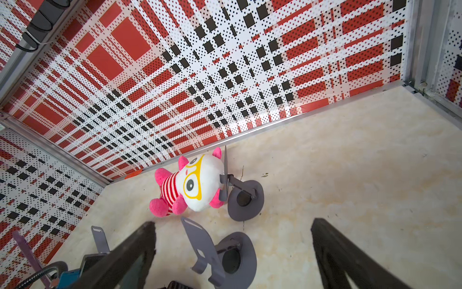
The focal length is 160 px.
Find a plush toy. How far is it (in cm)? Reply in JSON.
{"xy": [190, 188], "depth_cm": 33.4}
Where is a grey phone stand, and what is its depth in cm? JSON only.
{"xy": [231, 257], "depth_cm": 26.7}
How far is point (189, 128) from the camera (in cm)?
58.3
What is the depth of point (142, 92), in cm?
49.9
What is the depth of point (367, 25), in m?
0.322
